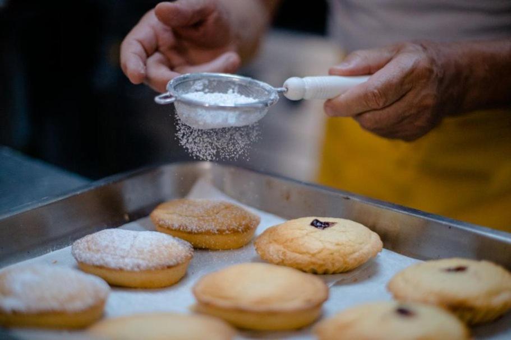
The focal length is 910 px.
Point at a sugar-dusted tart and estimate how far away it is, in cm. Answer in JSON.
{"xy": [134, 257], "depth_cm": 56.7}
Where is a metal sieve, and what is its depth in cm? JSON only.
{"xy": [247, 89], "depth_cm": 64.0}
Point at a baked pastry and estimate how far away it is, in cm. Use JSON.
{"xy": [261, 297], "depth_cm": 52.3}
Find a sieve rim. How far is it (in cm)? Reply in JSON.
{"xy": [224, 77], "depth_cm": 64.5}
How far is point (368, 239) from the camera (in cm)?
60.4
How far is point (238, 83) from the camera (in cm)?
64.3
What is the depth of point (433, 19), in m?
0.745
